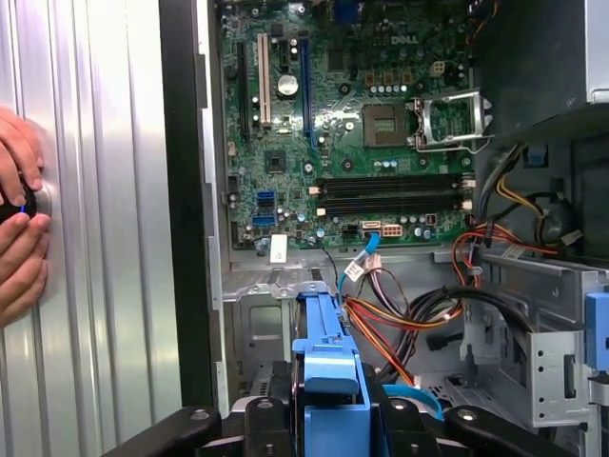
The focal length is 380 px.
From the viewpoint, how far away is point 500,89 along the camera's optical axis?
1.076 feet

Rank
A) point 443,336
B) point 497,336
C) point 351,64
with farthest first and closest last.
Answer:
point 443,336, point 351,64, point 497,336

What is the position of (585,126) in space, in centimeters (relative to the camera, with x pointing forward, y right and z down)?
(30.1, 22.7, -8.7)

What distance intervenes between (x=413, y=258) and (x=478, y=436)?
295mm

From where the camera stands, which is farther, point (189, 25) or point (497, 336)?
point (497, 336)

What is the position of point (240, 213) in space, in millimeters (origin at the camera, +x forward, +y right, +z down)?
(372, -63, -20)

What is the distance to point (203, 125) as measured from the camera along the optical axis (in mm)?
221

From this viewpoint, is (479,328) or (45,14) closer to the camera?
(479,328)

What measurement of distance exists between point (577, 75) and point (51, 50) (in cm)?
46.9

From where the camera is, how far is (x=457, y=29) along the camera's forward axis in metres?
0.366

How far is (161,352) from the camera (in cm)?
39.9

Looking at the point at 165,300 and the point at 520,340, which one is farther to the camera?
the point at 165,300

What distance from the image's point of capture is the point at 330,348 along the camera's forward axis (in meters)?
0.131

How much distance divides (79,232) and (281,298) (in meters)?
0.276

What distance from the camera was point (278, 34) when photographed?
1.198ft

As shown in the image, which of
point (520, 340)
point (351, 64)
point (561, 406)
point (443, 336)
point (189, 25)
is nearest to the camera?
point (189, 25)

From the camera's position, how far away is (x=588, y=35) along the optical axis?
23.1cm

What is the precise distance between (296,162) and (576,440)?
30.6cm

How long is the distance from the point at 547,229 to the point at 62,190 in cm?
50.6

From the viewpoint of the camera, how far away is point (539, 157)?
381mm

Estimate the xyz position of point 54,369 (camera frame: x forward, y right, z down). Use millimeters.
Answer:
(397, -267, 146)

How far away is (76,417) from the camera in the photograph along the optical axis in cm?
40.0

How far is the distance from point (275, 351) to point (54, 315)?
238 millimetres
